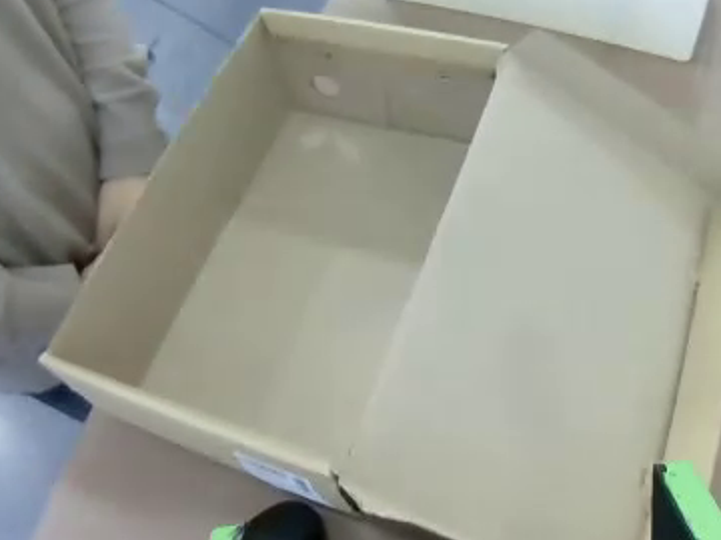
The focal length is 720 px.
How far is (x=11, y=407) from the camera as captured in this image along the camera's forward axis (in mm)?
1542

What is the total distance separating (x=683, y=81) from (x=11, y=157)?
597mm

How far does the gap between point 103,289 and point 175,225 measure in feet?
0.278

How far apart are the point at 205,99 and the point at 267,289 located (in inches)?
6.21

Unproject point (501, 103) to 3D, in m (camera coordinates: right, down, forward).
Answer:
(0.098, -0.118, 0.491)

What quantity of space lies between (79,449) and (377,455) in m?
0.279

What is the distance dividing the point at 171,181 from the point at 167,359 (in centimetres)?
14.0

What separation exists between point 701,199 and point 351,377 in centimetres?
32.4

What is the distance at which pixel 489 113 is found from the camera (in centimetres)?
48.5

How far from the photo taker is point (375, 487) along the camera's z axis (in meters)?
0.372

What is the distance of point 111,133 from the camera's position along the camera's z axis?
632 mm

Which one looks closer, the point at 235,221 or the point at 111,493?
the point at 111,493

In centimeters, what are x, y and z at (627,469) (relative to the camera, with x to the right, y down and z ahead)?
(17.8, 13.3, 44.9)

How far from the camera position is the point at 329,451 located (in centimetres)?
49.7

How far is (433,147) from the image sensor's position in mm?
628

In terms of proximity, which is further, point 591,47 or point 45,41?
point 591,47

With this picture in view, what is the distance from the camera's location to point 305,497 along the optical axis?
480mm

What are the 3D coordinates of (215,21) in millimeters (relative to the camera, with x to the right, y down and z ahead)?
(-415, -701, 1936)

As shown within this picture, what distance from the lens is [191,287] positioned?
586 millimetres

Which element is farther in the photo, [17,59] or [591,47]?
[591,47]

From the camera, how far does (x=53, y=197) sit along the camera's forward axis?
22.72 inches
